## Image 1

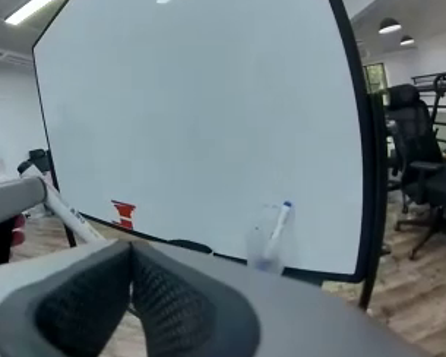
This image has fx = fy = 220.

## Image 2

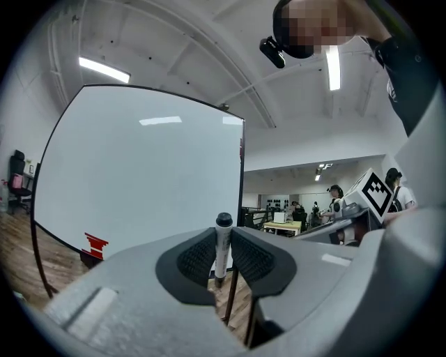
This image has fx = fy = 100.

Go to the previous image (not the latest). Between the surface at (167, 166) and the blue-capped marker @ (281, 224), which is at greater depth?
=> The surface at (167, 166).
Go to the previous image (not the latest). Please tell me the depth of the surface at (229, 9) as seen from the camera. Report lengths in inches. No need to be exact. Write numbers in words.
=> Fourteen inches.
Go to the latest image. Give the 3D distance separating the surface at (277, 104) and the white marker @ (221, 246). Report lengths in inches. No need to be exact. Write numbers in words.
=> One hundred twenty-two inches.
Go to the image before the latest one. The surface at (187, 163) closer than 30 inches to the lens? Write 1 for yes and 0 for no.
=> 1
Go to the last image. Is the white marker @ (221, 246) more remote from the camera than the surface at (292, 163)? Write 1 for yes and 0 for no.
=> 0
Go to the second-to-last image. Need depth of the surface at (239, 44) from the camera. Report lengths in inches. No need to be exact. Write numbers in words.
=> Fifteen inches.
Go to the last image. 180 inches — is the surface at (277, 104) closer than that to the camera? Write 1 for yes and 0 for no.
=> 1
